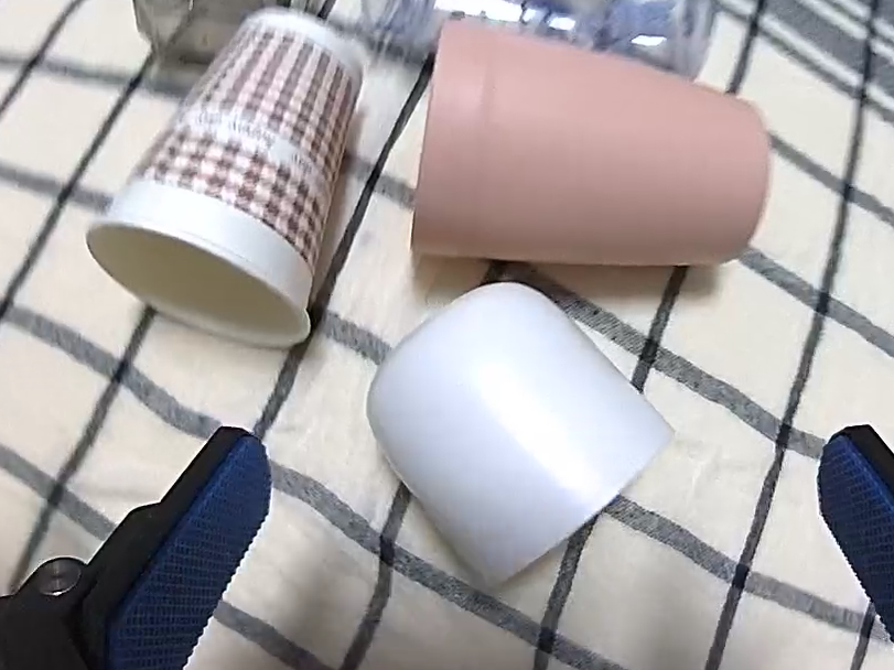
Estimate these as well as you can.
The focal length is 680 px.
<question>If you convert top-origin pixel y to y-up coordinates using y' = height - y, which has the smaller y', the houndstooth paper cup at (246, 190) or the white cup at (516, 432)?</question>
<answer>the white cup</answer>
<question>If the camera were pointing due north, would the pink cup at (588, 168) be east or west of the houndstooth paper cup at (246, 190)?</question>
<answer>east</answer>
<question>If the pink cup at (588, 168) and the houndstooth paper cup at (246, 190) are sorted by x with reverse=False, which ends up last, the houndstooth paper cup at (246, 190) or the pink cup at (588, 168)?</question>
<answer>the pink cup</answer>
